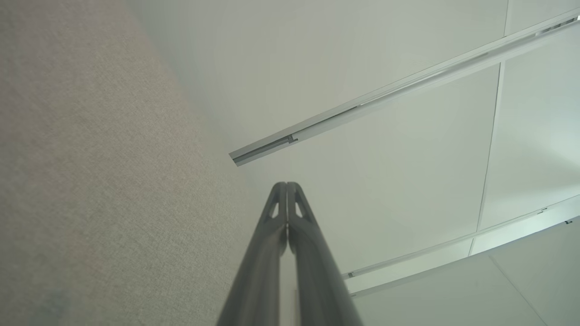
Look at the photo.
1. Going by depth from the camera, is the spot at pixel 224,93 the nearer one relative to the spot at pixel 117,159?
nope
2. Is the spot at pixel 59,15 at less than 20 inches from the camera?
yep
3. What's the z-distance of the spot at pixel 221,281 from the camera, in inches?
about 10.9 inches
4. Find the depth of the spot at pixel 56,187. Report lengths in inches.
about 5.7 inches
